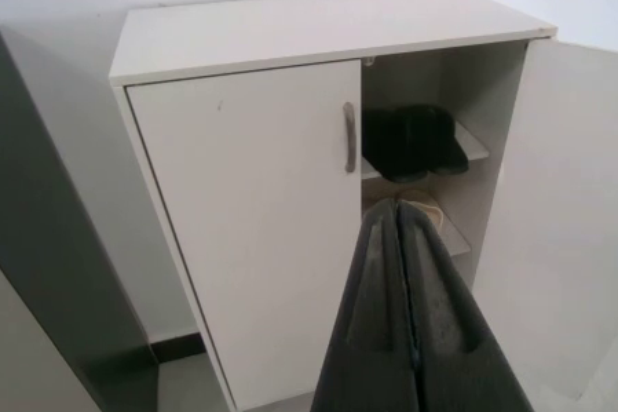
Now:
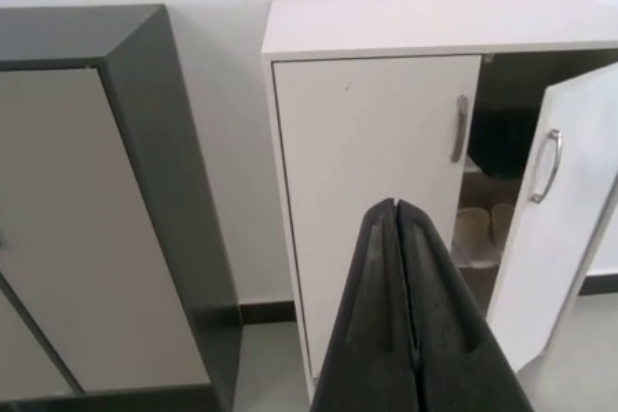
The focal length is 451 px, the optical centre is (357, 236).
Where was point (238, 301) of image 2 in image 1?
[148, 339]
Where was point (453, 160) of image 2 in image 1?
[348, 170]
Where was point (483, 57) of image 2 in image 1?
[363, 61]
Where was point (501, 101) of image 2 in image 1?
[394, 100]
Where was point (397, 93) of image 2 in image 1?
[275, 107]
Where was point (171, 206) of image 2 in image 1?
[36, 256]
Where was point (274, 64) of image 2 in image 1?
[128, 88]
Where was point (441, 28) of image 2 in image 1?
[315, 32]
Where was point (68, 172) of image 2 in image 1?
out of view
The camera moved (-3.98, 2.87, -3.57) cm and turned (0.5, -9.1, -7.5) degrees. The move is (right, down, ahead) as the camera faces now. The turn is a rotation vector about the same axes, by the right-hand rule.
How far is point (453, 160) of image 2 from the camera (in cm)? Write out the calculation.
In image 1: (348, 170)
Lens distortion: small
Without the rotation = (348, 170) rotated by (-0.5, 9.1, 7.5) degrees = (428, 177)
Disparity in x = 428 - 453 = -25 px
Pixels from centre = 428 - 357 = 71 px
Depth = (focal length × move right - pixels from centre × move ahead) / disparity = (451 × (-3.98) - 71 × (-3.57)) / (-25) = (-1794.98 - (-253.47)) / (-25) = -1541.51 / (-25) = 61.7 cm
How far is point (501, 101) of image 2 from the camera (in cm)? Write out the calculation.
In image 1: (394, 100)
Lens distortion: small
Without the rotation = (394, 100) rotated by (-0.5, 9.1, 7.5) degrees = (485, 111)
Disparity in x = 485 - 501 = -16 px
Pixels from centre = 485 - 357 = 128 px
Depth = (focal length × move right - pixels from centre × move ahead) / disparity = (451 × (-3.98) - 128 × (-3.57)) / (-16) = (-1794.98 - (-456.96)) / (-16) = -1338.02 / (-16) = 83.6 cm
